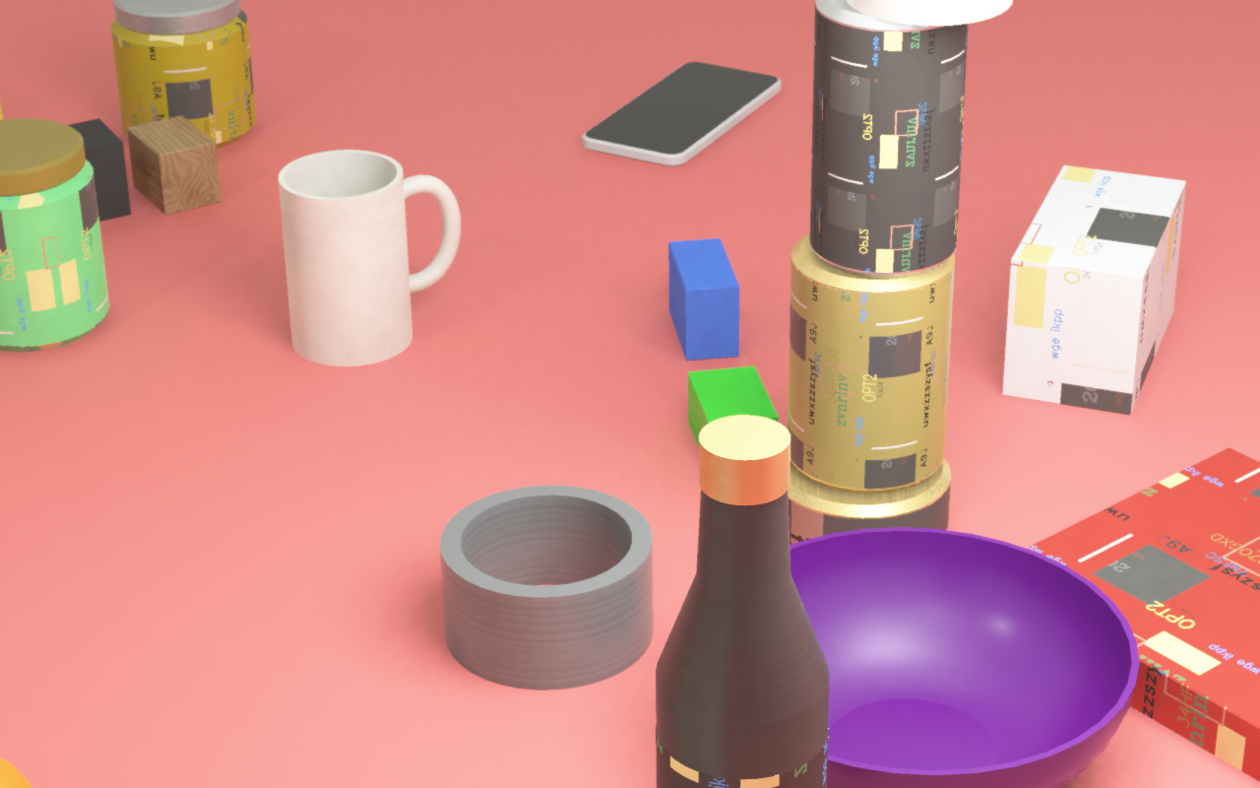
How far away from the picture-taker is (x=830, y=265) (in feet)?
3.780

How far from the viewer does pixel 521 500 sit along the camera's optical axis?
1169 mm

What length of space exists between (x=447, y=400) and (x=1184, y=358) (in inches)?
15.56

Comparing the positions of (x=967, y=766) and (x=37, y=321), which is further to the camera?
(x=37, y=321)

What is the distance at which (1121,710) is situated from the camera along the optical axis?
1005 mm

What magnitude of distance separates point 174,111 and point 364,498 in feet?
1.497

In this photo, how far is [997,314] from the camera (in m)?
1.430

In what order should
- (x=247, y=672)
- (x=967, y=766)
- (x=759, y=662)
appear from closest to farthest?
(x=759, y=662)
(x=967, y=766)
(x=247, y=672)

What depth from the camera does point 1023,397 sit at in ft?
4.407

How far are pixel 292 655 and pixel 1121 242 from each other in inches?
18.94

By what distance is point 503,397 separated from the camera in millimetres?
1353

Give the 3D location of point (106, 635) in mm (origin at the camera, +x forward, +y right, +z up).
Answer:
(1160, -236, -109)

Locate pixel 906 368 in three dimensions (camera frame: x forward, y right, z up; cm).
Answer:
(116.0, 12.4, 1.1)

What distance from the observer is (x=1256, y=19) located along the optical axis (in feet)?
6.015

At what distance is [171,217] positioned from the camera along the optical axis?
155.8cm

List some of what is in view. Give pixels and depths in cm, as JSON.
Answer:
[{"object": "box", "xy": [1093, 289], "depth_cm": 130.1}]

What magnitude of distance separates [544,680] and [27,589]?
0.257 meters

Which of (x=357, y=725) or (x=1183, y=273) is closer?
(x=357, y=725)
